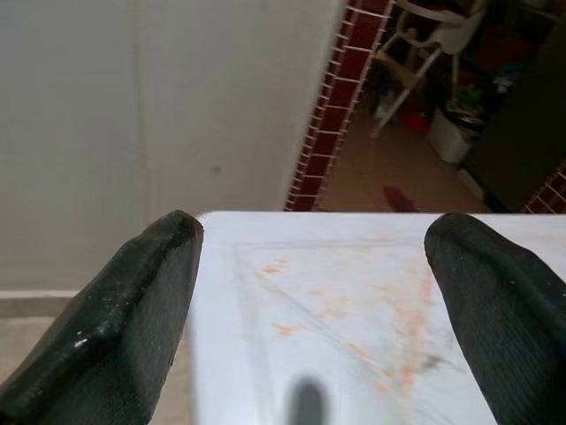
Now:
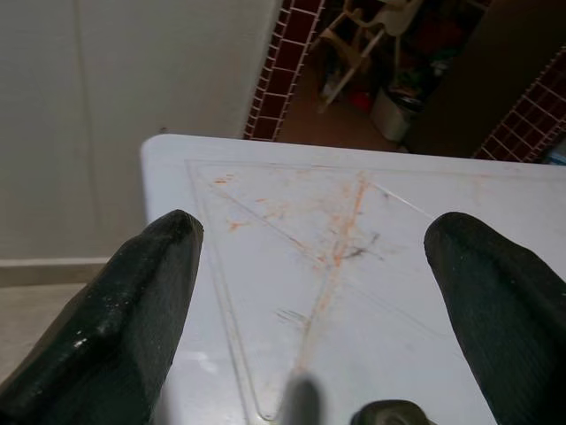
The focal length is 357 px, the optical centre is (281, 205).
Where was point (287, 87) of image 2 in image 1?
[341, 123]
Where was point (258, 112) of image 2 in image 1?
[310, 150]
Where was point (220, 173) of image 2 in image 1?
[271, 258]
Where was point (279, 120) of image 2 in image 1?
[332, 157]
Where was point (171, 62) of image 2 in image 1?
[223, 105]
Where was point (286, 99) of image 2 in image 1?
[340, 136]
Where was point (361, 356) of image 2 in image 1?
out of view
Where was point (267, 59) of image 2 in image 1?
[320, 98]
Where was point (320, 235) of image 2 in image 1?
[385, 337]
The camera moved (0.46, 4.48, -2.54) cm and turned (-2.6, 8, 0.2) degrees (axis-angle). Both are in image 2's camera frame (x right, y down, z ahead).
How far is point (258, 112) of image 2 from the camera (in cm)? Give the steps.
In image 1: (310, 150)
Lens distortion: small
With the camera's turn undone = (310, 150) rotated by (2.6, -8, -0.2) degrees = (260, 133)
Disparity in y = 133 − 112 = 21 px
Pixels from centre = 133 − 205 = -72 px
Depth = (focal length × move down − pixels from centre × move ahead) / disparity = (357 × 4.48 − (-72) × (-2.54)) / 21 = (1599.36 − 182.88) / 21 = 1416.48 / 21 = 67.5 cm
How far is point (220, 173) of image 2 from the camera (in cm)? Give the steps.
In image 1: (271, 258)
Lens distortion: small
With the camera's turn undone = (271, 258) rotated by (2.6, -8, -0.2) degrees = (221, 242)
Disparity in y = 242 − 173 = 69 px
Pixels from centre = 242 − 205 = 37 px
Depth = (focal length × move down − pixels from centre × move ahead) / disparity = (357 × 4.48 − 37 × (-2.54)) / 69 = (1599.36 − (-93.98)) / 69 = 1693.34 / 69 = 24.5 cm
